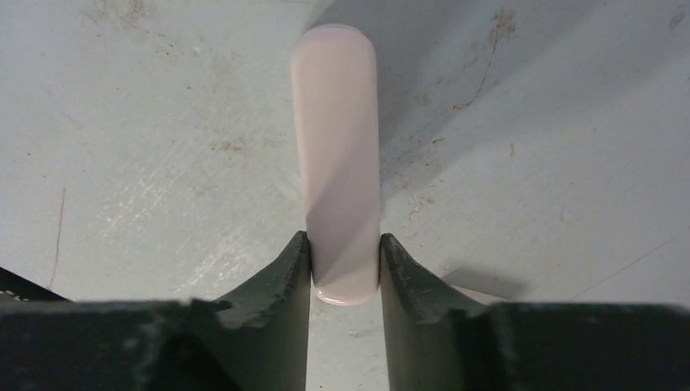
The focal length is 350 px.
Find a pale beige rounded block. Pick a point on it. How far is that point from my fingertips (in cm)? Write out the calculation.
Where the fingertips would meet: pixel (346, 238), depth ≈ 14.9 cm
Pale beige rounded block: pixel (334, 57), depth ≈ 11.0 cm
Forward = object depth − fingertip depth = 11.0 − 14.9 = -3.9 cm
Right of the fingertips ≈ -0.4 cm
Down from the fingertips ≈ -6.1 cm
Distance = √(forward² + right² + down²) = √((-3.9)² + (-0.4)² + (-6.1)²) = 7.3 cm
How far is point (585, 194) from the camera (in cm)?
18.2
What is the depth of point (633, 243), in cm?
20.2
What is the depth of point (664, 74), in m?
0.151
